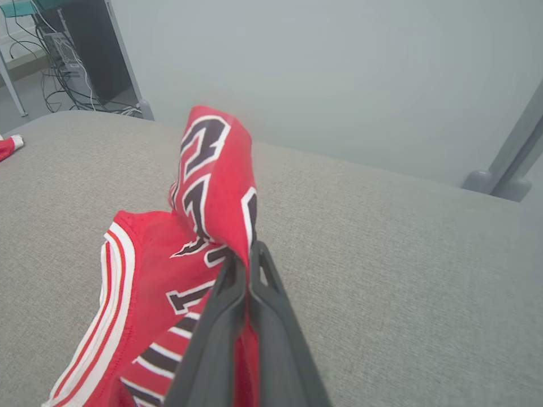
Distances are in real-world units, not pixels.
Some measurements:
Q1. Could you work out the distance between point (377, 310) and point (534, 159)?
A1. about 0.557m

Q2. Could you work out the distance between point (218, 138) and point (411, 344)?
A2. about 0.212m

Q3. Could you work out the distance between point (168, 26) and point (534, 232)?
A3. about 0.832m

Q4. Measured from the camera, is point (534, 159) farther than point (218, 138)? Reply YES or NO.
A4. YES

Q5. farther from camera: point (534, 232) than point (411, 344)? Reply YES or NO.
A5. YES

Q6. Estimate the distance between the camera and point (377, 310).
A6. about 0.234m

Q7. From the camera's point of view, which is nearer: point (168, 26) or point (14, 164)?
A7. point (14, 164)

